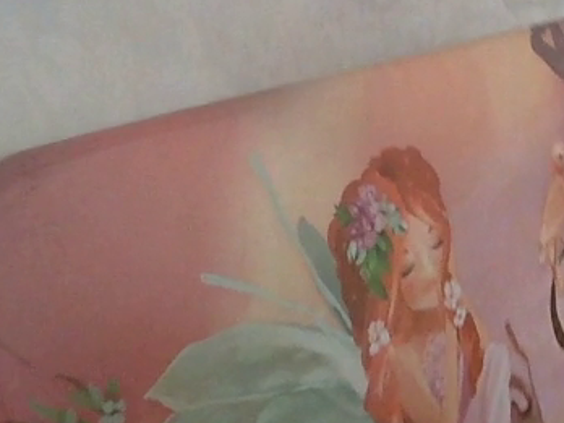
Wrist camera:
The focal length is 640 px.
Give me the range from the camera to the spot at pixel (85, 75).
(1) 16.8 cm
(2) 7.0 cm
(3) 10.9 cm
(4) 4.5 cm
(1)
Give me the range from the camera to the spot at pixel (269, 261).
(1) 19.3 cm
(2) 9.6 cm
(2)
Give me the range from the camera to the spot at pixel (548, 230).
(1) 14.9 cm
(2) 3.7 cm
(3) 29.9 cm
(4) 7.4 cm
(1)
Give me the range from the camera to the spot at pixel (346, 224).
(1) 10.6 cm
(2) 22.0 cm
(1)
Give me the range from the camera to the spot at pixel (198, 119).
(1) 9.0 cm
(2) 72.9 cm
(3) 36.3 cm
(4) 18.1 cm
(1)
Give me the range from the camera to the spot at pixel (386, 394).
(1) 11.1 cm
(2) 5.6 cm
(1)
